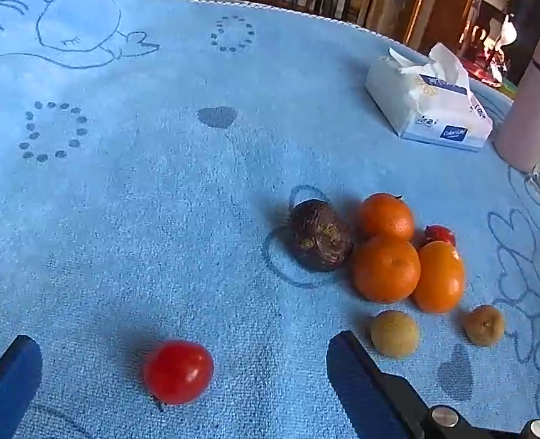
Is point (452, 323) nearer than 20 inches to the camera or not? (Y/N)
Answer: Y.
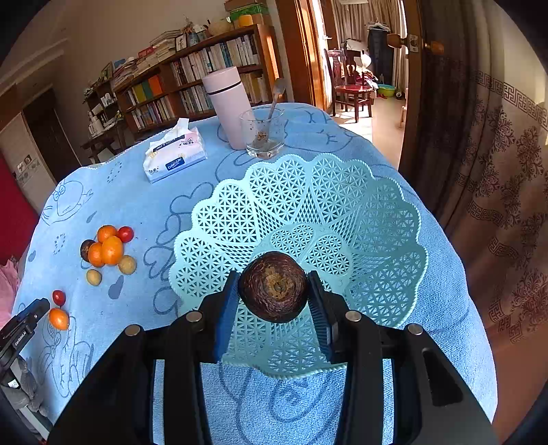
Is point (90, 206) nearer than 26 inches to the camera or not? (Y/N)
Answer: Y.
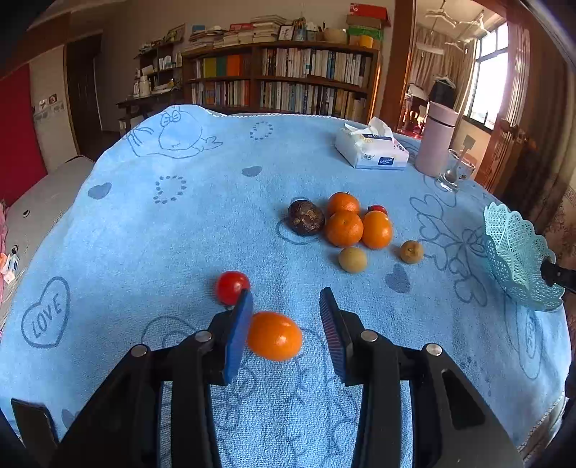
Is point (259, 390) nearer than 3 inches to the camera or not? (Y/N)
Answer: N.
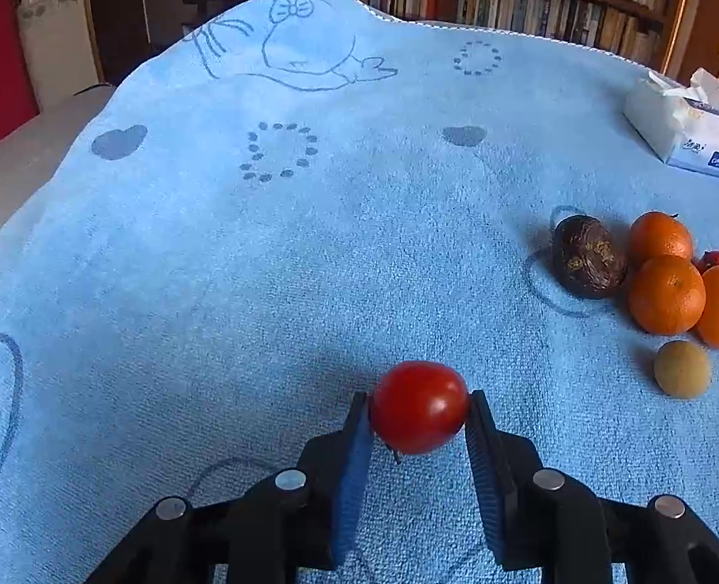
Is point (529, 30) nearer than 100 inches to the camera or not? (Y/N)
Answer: Y.
